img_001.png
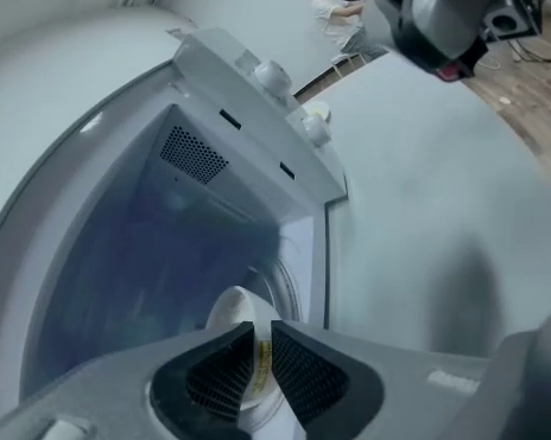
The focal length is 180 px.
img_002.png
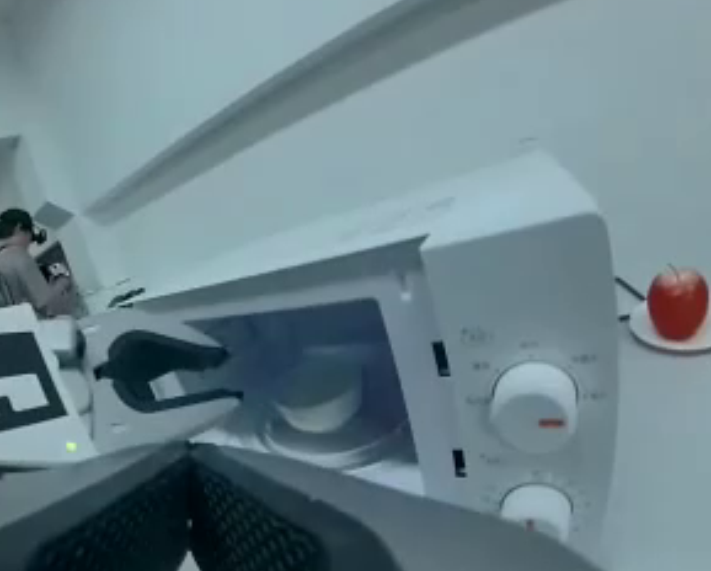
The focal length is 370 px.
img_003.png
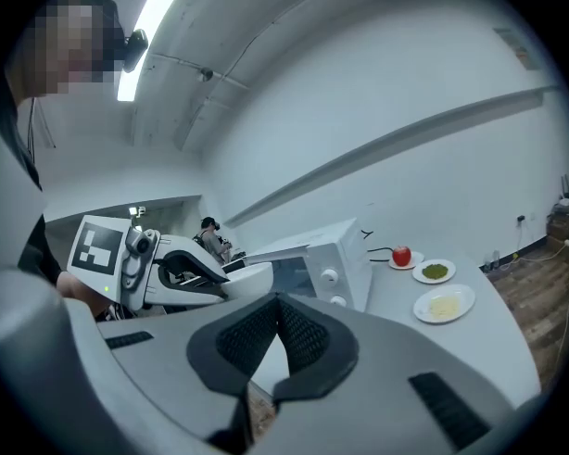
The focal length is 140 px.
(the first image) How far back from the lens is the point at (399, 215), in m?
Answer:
Depth: 0.191 meters.
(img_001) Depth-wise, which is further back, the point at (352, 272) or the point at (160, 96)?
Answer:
That would be the point at (352, 272).
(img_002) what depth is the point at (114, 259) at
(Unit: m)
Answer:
2.052 meters from the camera.
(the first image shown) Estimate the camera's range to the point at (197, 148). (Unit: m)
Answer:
Around 0.144 meters.
